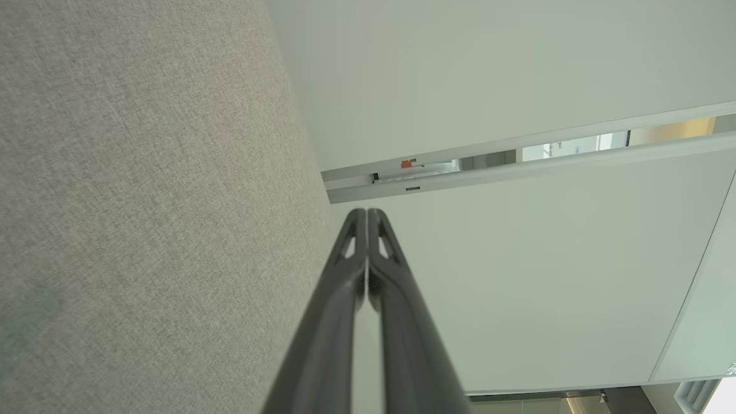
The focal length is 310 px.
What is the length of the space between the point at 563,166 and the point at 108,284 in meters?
0.833

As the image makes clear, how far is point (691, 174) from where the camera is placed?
702mm

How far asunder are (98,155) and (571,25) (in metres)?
0.734

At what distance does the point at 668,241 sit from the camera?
770 mm

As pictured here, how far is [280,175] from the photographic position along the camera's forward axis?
314mm

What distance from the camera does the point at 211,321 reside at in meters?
0.197

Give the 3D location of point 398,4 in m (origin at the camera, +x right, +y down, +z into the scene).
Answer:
(0.060, -0.391, 0.579)

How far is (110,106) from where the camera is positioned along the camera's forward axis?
14.7 centimetres

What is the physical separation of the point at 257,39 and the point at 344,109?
401mm

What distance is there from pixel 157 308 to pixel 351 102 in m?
0.610

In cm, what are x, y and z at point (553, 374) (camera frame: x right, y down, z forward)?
(64.6, 58.3, 107.9)

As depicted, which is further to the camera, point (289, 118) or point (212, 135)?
point (289, 118)

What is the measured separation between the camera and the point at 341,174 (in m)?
0.798

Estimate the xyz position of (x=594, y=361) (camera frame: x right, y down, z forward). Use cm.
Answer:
(74.9, 51.1, 102.4)

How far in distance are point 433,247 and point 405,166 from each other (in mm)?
252

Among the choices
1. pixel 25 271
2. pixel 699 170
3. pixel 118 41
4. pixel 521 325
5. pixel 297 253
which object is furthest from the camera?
pixel 521 325

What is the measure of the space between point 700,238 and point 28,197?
117.0 centimetres

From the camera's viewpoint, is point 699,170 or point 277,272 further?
point 699,170

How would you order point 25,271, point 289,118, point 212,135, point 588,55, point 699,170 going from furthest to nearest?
point 699,170 → point 588,55 → point 289,118 → point 212,135 → point 25,271

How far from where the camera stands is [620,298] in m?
0.871

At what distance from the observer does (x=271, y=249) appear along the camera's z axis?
27.5cm

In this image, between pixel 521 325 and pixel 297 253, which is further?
pixel 521 325

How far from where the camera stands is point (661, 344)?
0.969 meters
